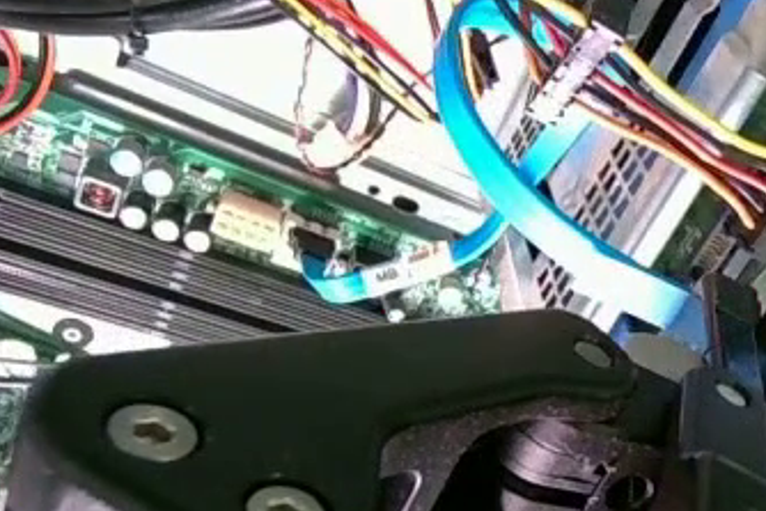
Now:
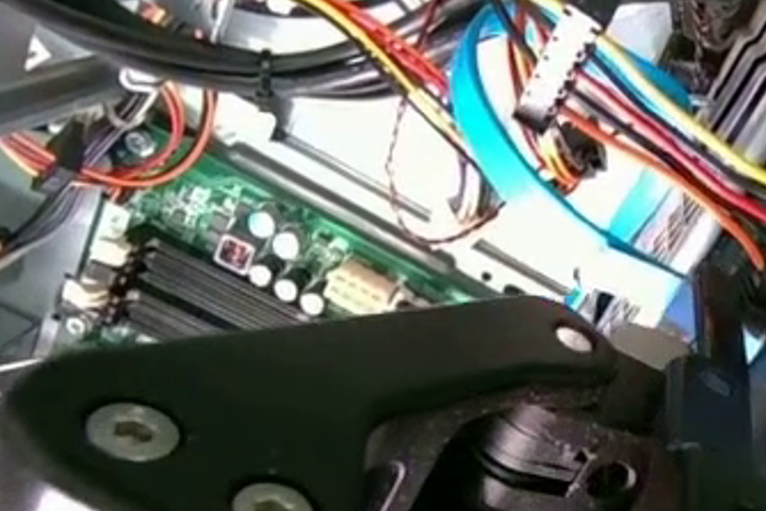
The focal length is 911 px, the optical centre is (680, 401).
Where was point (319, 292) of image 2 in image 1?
[204, 228]
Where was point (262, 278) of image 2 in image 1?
[136, 220]
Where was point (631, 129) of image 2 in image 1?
[635, 114]
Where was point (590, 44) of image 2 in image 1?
[611, 50]
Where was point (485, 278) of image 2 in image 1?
[372, 192]
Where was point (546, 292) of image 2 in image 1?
[439, 200]
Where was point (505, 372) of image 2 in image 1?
moved
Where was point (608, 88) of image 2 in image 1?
[619, 82]
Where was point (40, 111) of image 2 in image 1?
out of view
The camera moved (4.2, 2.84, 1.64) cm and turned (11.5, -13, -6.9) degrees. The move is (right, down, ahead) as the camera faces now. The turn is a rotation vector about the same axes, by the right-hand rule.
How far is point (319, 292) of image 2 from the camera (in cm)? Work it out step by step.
Same point in image 1: (204, 228)
Lens distortion: small
Corrected for the turn = (204, 228) rotated by (-11.5, 13, 6.9) degrees = (461, 381)
Disparity in x = 461 - 319 = 142 px
Pixels from centre = 461 - 680 = -219 px
Depth = (focal length * move right - pixels from centre * move ahead) / disparity = (911 * 4.2 - (-219) * 1.64) / 142 = (3826.2 - (-359.16)) / 142 = 4185.36 / 142 = 29.5 cm
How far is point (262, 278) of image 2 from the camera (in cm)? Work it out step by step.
Same point in image 1: (136, 220)
Lens distortion: small
Corrected for the turn = (136, 220) rotated by (-11.5, 13, 6.9) degrees = (407, 369)
Disparity in x = 407 - 262 = 145 px
Pixels from centre = 407 - 680 = -273 px
Depth = (focal length * move right - pixels from centre * move ahead) / disparity = (911 * 4.2 - (-273) * 1.64) / 145 = (3826.2 - (-447.72)) / 145 = 4273.92 / 145 = 29.5 cm
